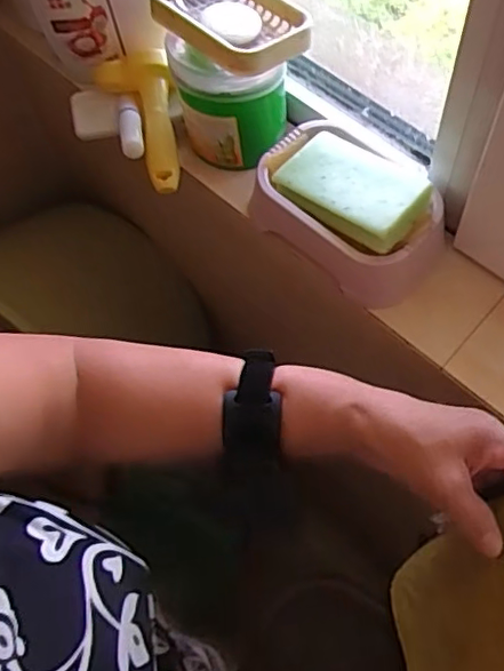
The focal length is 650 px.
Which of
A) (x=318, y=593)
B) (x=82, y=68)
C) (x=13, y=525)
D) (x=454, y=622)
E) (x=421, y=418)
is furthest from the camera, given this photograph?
(x=318, y=593)

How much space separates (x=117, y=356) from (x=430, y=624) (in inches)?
11.58

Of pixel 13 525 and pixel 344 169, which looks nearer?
pixel 13 525

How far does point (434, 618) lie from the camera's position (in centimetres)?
46.8

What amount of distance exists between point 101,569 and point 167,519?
0.830 metres

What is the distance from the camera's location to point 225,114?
52.1cm

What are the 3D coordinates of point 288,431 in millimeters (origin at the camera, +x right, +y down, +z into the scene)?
(24, 60, 412)

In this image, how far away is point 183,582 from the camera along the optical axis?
1.139 metres

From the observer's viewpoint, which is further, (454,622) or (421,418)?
(454,622)

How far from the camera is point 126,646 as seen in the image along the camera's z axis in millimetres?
339

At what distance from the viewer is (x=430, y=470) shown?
384 millimetres

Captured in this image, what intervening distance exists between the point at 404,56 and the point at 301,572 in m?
0.889

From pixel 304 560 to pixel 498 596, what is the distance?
0.730 metres

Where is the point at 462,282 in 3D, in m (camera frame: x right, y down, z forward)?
(0.171, -0.043, 0.508)

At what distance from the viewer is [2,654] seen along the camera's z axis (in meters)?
0.286

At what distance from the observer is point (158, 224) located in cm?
86.5

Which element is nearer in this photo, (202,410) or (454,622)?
(202,410)

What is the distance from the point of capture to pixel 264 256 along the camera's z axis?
850 mm

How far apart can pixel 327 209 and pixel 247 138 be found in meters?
0.115

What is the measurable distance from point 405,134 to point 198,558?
0.848 m

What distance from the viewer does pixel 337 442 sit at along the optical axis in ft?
1.335

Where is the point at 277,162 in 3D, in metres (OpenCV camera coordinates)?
(0.021, -0.139, 0.514)

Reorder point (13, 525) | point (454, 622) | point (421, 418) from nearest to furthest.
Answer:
point (13, 525)
point (421, 418)
point (454, 622)
